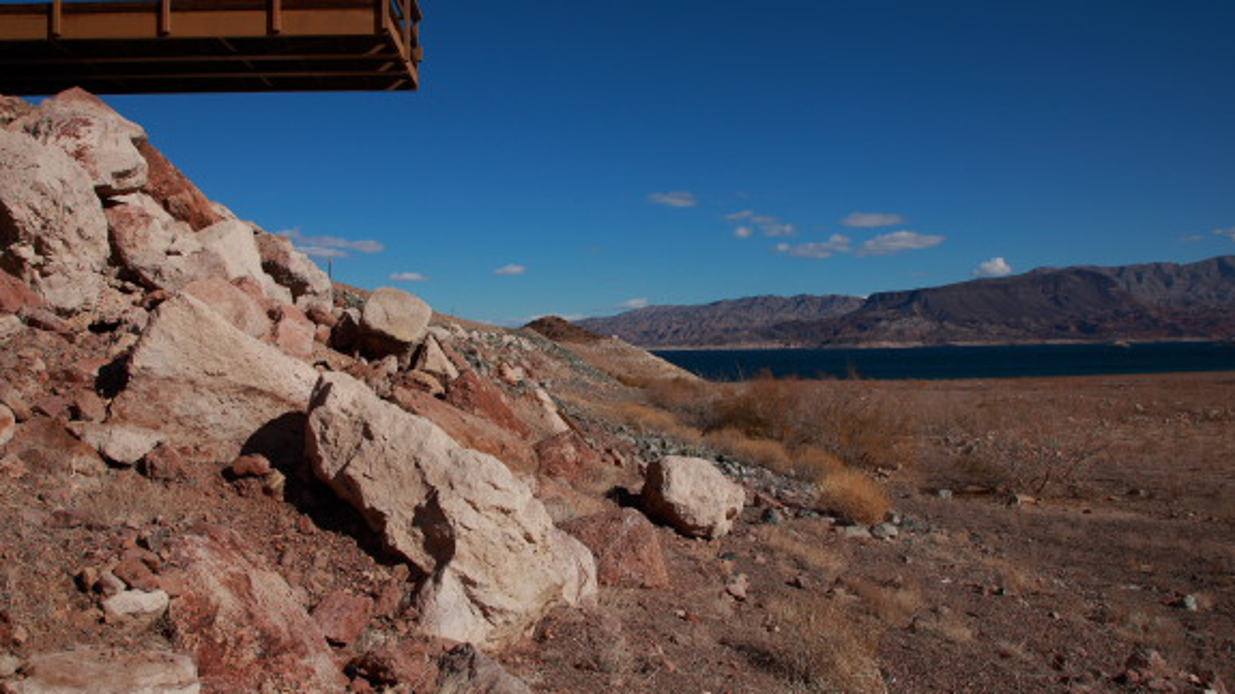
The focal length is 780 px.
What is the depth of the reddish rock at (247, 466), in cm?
546.9
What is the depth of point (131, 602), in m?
3.713
